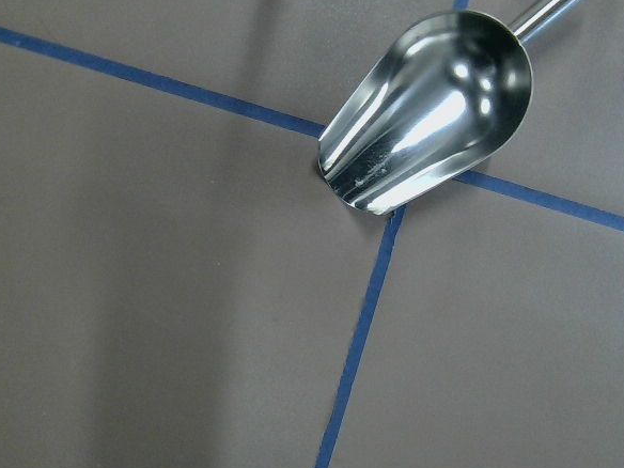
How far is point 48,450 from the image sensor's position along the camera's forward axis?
1.153 feet

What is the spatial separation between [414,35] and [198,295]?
22.8 centimetres

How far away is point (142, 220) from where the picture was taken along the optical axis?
0.35 m

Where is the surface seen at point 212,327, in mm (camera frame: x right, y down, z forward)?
(-71, 67, 353)

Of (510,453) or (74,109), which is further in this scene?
(510,453)

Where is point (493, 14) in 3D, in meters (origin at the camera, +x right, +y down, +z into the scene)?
(0.130, -0.158, 0.353)

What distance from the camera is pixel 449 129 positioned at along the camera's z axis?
1.077 feet

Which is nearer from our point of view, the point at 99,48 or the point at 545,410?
the point at 99,48

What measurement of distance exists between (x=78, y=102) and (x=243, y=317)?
189 mm

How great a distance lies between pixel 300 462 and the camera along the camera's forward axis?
360 millimetres

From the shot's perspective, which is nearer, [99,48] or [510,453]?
[99,48]

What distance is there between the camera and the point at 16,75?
1.116 feet

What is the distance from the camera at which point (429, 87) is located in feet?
1.07

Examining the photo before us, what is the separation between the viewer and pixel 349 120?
33.7 centimetres

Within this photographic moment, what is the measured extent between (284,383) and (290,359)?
0.02 metres

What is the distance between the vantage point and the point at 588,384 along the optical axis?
367 mm

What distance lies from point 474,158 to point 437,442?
8.20 inches

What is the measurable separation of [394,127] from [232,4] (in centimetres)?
14.3

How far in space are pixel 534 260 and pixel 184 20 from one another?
0.30 m

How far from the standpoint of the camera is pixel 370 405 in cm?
36.1

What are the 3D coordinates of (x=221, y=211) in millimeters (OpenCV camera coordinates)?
(-64, -16, 350)
